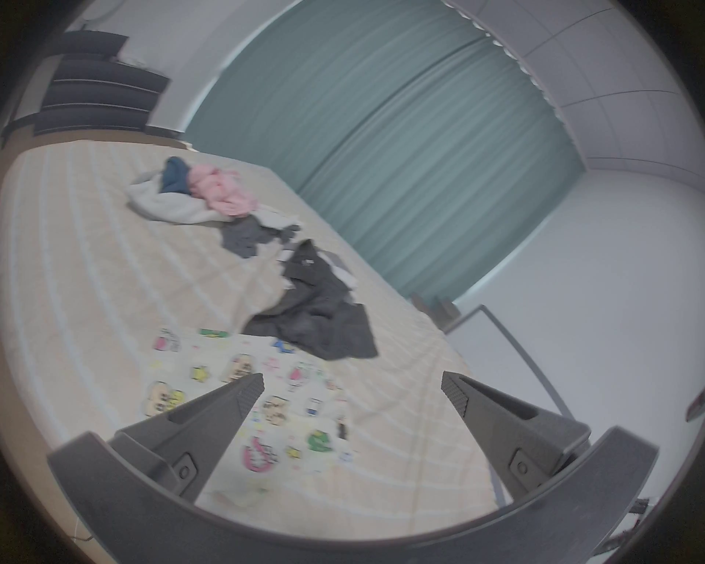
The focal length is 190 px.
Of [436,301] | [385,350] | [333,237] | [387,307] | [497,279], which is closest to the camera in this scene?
[385,350]

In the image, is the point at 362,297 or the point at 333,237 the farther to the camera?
the point at 333,237

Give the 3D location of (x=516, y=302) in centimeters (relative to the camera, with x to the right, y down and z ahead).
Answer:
(124.4, 15.4, 115.4)

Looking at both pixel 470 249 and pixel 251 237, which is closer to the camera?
pixel 251 237

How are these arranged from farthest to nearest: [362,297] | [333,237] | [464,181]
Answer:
[464,181], [333,237], [362,297]

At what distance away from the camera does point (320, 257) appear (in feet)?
1.76

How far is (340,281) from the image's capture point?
0.56 m

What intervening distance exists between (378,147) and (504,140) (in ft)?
3.70

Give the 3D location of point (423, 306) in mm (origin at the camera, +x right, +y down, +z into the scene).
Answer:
(696, 240, 1770)

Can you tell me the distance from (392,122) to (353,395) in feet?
5.65

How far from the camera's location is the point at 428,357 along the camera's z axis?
86.0 cm

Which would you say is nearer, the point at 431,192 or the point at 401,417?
the point at 401,417

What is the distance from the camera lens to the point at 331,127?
1.24 m

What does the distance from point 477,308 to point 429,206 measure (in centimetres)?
95.8

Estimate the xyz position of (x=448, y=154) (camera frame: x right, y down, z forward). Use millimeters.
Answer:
(774, -1016, 1239)

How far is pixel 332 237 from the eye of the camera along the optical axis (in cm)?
115.0

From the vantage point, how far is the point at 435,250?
1.58 metres

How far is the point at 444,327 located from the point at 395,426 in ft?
4.51

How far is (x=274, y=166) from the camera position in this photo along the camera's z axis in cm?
138.0

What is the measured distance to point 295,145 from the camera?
1311mm

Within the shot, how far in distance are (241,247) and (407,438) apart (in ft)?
2.19

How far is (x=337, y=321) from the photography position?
46.0 centimetres

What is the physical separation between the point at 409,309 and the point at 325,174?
123.6 centimetres
